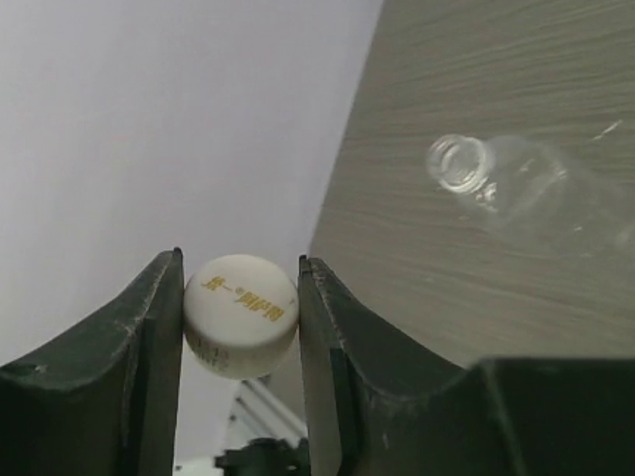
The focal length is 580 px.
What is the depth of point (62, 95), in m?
0.771
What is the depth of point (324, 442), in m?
0.102
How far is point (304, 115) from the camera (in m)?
0.907
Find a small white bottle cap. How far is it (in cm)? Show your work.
Location: (242, 302)
Edge pixels: (241, 255), (241, 378)
Span in pixels = 378 - 255 = 123 px
Actual span ≈ 3.0 cm
Distance from the camera = focal length * actual span / span in pixels = 580 * 3.0 / 123 = 14.1 cm
